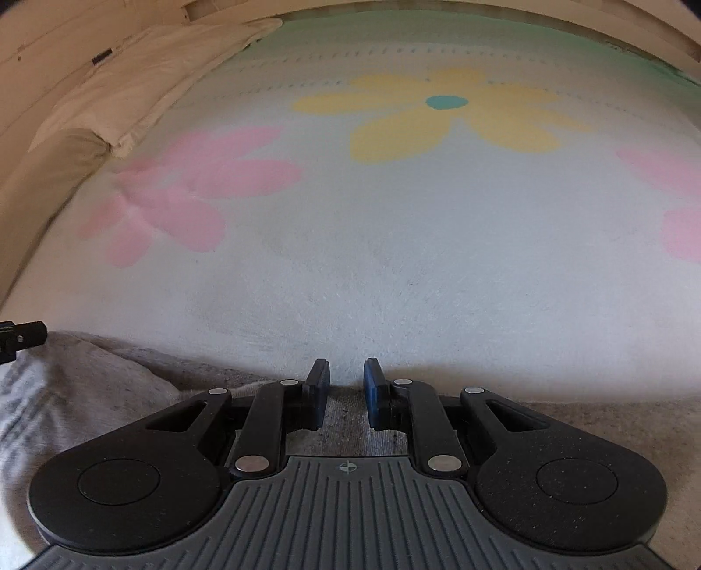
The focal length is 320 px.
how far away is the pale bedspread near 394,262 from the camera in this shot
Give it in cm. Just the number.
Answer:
20.7
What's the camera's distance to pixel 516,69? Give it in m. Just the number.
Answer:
0.362
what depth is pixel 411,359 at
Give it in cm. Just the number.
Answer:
17.1
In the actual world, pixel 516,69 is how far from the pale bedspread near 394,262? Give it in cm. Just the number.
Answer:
42.1
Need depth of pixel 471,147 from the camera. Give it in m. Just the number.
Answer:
0.263
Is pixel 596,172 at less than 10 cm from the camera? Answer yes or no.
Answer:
no
